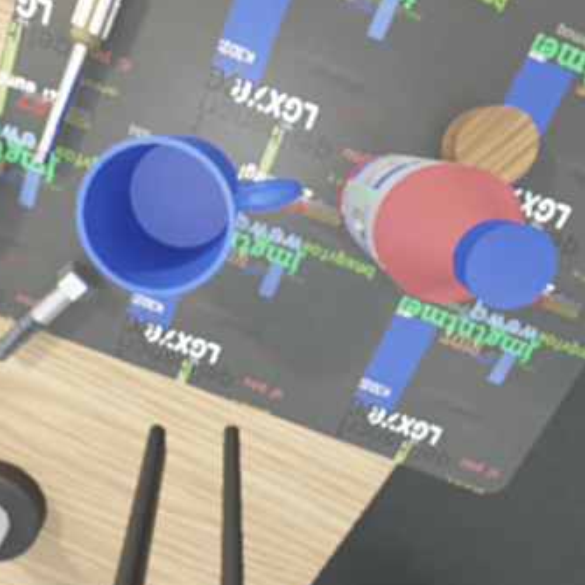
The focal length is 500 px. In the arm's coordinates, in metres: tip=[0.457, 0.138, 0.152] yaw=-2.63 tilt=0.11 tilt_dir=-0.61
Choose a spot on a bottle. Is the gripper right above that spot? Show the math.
Bottle: at (445, 230)
Spot straight below the gripper: (228, 263)
Offset right in the image ≈ 0.091 m
Offset up in the image ≈ 0.053 m
Image right, in the arm's axes = (cos(yaw), sin(yaw)) = (cos(-2.63), sin(-2.63)) = (-0.872, -0.490)
Image up, in the arm's axes = (-sin(yaw), cos(yaw)) = (0.490, -0.872)
Move = offset right × image right + offset up × image up = 0.091 × (-0.872, -0.490) + 0.053 × (0.490, -0.872) = (-0.053, -0.091) m
New position = tip + move = (0.457, 0.138) + (-0.053, -0.091) = (0.404, 0.047) m
Length of the move = √((-0.053)² + (-0.091)²) = 0.105 m
Lined up (within 0.02 m)? 0.105 ≥ 0.02, so no
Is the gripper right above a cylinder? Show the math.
Cylinder: at (493, 140)
Spot straight below the gripper: (228, 263)
Offset right in the image ≈ 0.159 m
Offset up in the image ≈ 0.085 m
Image right, in the arm's axes = (cos(yaw), sin(yaw)) = (cos(-2.63), sin(-2.63)) = (-0.872, -0.490)
Image up, in the arm's axes = (-sin(yaw), cos(yaw)) = (0.490, -0.872)
Move = offset right × image right + offset up × image up = 0.159 × (-0.872, -0.490) + 0.085 × (0.490, -0.872) = (-0.097, -0.152) m
New position = tip + move = (0.457, 0.138) + (-0.097, -0.152) = (0.360, -0.014) m
Length of the move = √((-0.097)² + (-0.152)²) = 0.180 m
Lined up (within 0.02 m)? 0.180 ≥ 0.02, so no
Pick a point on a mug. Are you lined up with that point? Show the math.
Mug: at (167, 211)
Spot straight below the gripper: (228, 263)
Offset right in the image ≈ -0.043 m
Offset up in the image ≈ 0.038 m
Image right, in the arm's axes = (cos(yaw), sin(yaw)) = (cos(-2.63), sin(-2.63)) = (-0.872, -0.490)
Image up, in the arm's axes = (-sin(yaw), cos(yaw)) = (0.490, -0.872)
Move = offset right × image right + offset up × image up = -0.043 × (-0.872, -0.490) + 0.038 × (0.490, -0.872) = (0.056, -0.012) m
New position = tip + move = (0.457, 0.138) + (0.056, -0.012) = (0.513, 0.126) m
Length of the move = √(0.056² + (-0.012)²) = 0.057 m
Lined up (within 0.02 m)? 0.057 ≥ 0.02, so no
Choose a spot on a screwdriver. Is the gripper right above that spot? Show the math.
Screwdriver: at (88, 41)
Spot straight below the gripper: (228, 263)
Offset right in the image ≈ -0.086 m
Offset up in the image ≈ 0.143 m
Image right, in the arm's axes = (cos(yaw), sin(yaw)) = (cos(-2.63), sin(-2.63)) = (-0.872, -0.490)
Image up, in the arm's axes = (-sin(yaw), cos(yaw)) = (0.490, -0.872)
Move = offset right × image right + offset up × image up = -0.086 × (-0.872, -0.490) + 0.143 × (0.490, -0.872) = (0.145, -0.083) m
New position = tip + move = (0.457, 0.138) + (0.145, -0.083) = (0.602, 0.055) m
Length of the move = √(0.145² + (-0.083)²) = 0.167 m
Lined up (within 0.02 m)? 0.167 ≥ 0.02, so no
